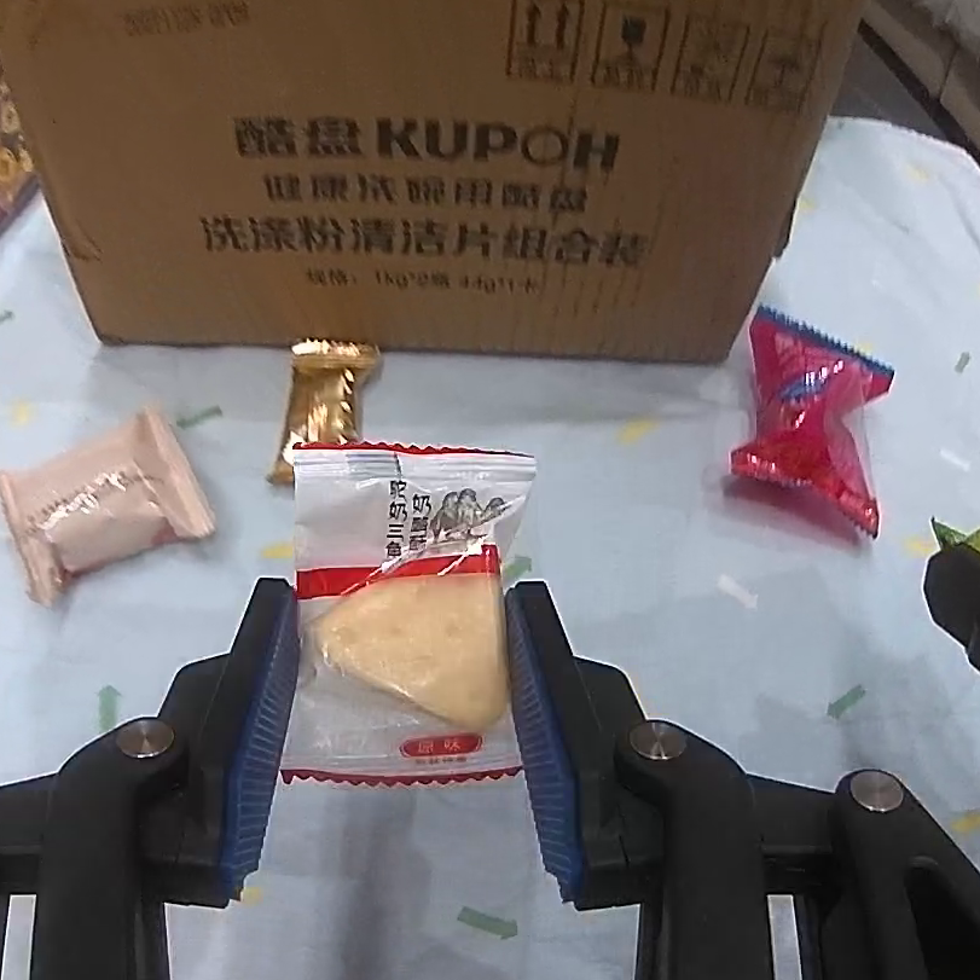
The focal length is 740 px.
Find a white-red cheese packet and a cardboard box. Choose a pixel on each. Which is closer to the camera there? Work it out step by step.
White-red cheese packet: pixel (405, 538), depth ~ 12.5 cm
Cardboard box: pixel (424, 96), depth ~ 17.8 cm
Compare the depths: 12.5 < 17.8
Closer to the camera: white-red cheese packet
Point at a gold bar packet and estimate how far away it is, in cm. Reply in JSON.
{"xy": [331, 369], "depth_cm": 24.3}
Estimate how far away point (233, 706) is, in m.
0.09
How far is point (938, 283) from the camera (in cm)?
29.3
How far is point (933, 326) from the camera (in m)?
0.27
